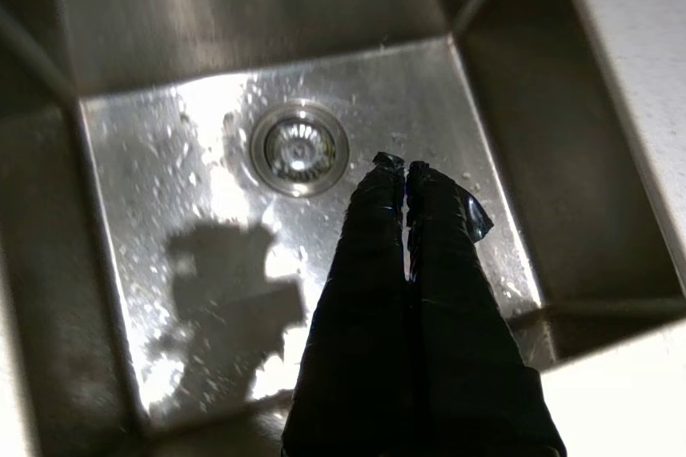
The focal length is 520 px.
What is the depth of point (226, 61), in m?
0.59
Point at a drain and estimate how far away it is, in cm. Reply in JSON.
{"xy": [297, 144], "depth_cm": 62.6}
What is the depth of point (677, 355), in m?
0.42
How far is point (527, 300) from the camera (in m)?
0.61
